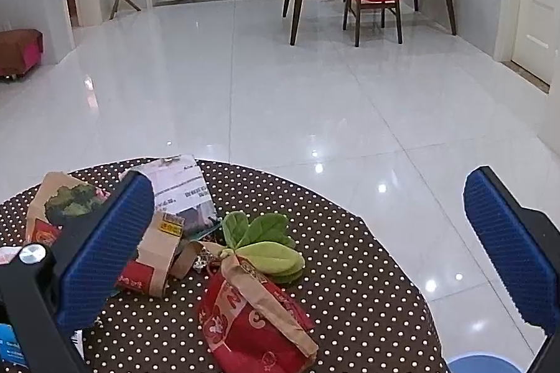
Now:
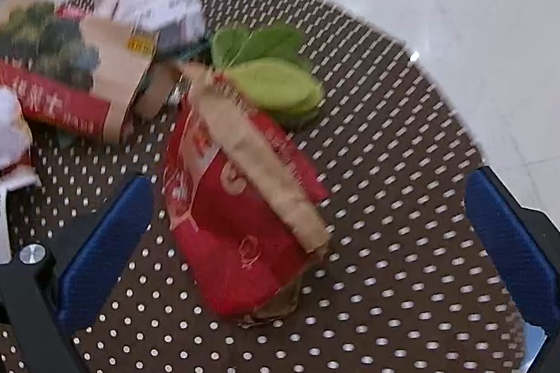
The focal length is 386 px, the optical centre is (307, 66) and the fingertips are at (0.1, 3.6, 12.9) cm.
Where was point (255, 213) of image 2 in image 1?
[272, 338]
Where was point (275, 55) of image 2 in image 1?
[270, 237]
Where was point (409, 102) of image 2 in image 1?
[365, 263]
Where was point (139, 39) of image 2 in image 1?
[169, 223]
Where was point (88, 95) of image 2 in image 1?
[134, 262]
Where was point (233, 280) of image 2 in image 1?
out of view
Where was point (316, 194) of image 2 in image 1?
[307, 326]
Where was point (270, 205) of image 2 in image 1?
[282, 333]
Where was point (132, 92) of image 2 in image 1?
[169, 262]
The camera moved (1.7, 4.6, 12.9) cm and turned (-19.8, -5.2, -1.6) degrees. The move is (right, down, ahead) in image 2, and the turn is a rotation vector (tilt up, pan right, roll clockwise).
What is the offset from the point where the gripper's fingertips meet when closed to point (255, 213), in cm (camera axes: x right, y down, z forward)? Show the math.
Match in image 1: (272, 338)
Lens distortion: too large to triangulate
Depth by eye ≈ 17.0 cm
Right of the camera ≈ -2.4 cm
Down from the camera ≈ 6.9 cm
From the fingertips = (right, down, depth) − fingertips = (-2.4, 6.9, 17.0) − (0.1, 3.6, 12.9) = (-2.5, 3.3, 4.1) cm
Is that point where the fingertips would close? no
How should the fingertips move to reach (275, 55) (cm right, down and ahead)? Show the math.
Match in image 1: (270, 237)
Lens distortion: too large to triangulate
Depth by eye ≈ 28.0 cm
Right of the camera = (x − centre x) × depth / focal length = (275 − 307) × 28.0 / 386 = -2.3 cm
Down from the camera = (y − centre y) × depth / focal length = (55 − 66) × 28.0 / 386 = -0.8 cm
From the fingertips = (right, down, depth) − fingertips = (-2.3, -0.8, 28.0) − (0.1, 3.6, 12.9) = (-2.4, -4.4, 15.1) cm
Is that point where the fingertips would close? no
